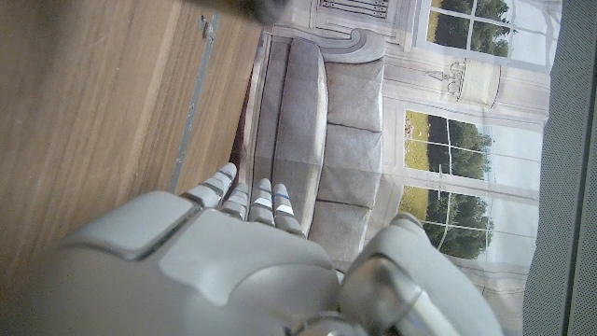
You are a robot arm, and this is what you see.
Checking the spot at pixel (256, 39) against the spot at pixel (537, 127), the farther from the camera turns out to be the spot at pixel (537, 127).
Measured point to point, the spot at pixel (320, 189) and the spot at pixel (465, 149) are 0.416 meters apart.
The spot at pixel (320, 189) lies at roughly 0.542 meters from the camera.
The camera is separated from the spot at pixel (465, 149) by 0.570 meters.
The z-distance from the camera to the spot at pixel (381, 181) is 0.529 meters.
